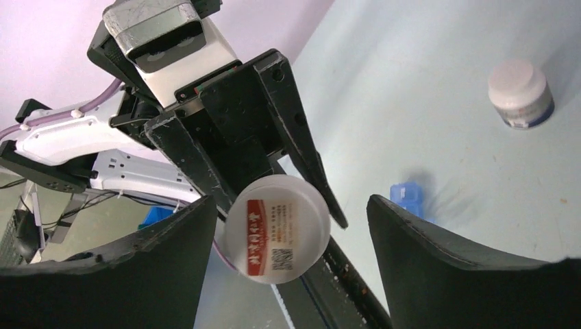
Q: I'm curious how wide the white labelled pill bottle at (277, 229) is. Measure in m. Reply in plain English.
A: Edge to edge, the white labelled pill bottle at (277, 229) spans 0.043 meters.
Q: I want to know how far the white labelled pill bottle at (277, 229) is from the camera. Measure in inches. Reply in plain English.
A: The z-distance from the camera to the white labelled pill bottle at (277, 229) is 4.7 inches.
